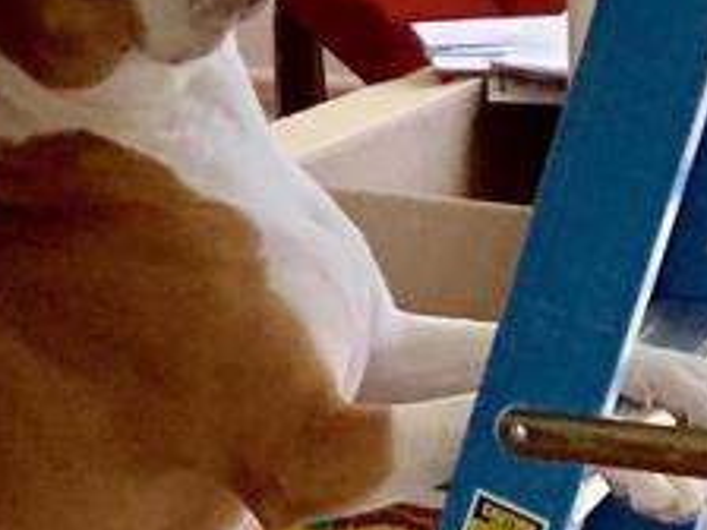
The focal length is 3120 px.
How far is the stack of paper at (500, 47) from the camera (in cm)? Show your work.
Endpoints: (422, 53), (568, 47)
Real size ≈ 13.7 cm
Size in pixels = √((568 − 422)² + (53 − 47)²) = 146 px
Depth = focal length × real size / size in pixels = 3120 × 13.7 / 146 = 292.8 cm
